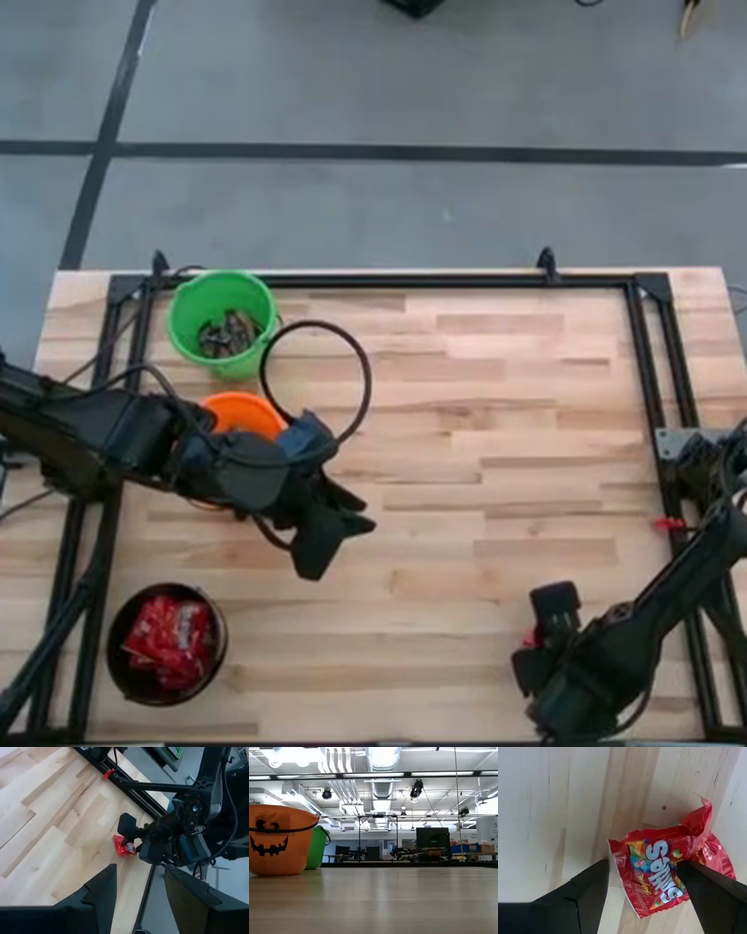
**Tell me the distance from the camera to the red candy seen at x=661, y=871. Give it in centimeters. Format: JSON**
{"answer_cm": 9.2}

**Distance of point x=638, y=778 from camera < 4 centimeters? Format: JSON**
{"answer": false}

**How far back from the lens is point x=698, y=876, in centimeters? Format: JSON**
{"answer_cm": 8.3}

**Estimate the distance from the camera to point x=635, y=925. Give it in centimeters. Format: JSON**
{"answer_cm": 11.7}

**At what distance from the camera does point x=522, y=892 appear, in centimeters? Format: JSON**
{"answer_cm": 10.7}

